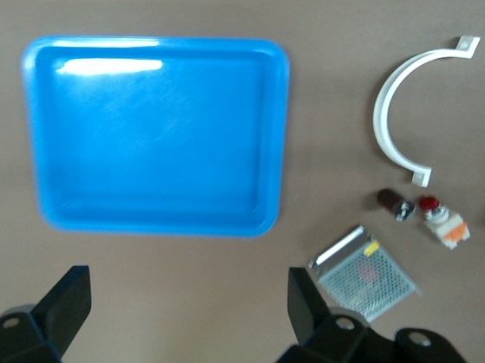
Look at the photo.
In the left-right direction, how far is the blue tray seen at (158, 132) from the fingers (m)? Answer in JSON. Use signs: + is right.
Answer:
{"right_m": -0.062}
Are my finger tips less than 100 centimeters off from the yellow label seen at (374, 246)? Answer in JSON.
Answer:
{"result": true}
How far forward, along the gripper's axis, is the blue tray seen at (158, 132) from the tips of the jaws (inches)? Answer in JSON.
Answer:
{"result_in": 12.2}
